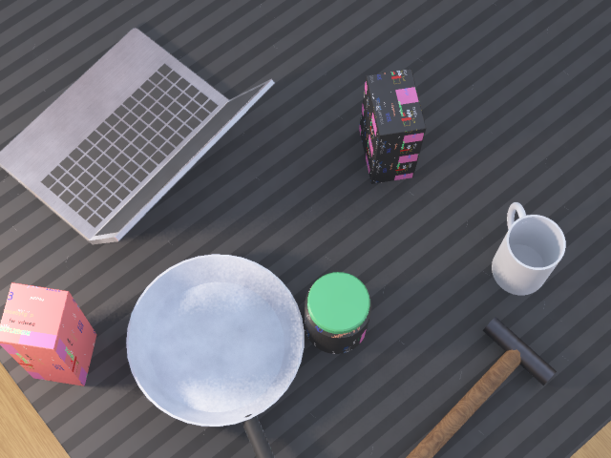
Question: Report the depth value at the point at x=299, y=112. Measure in feet. Round it.
Answer: 5

Question: From the camera, how far is the box at x=391, y=126? Measure in feet. Round it.
Answer: 5

Question: Does the point at x=245, y=8 appear deeper in the image than the jar at x=337, y=313? Return a boolean.
Answer: True

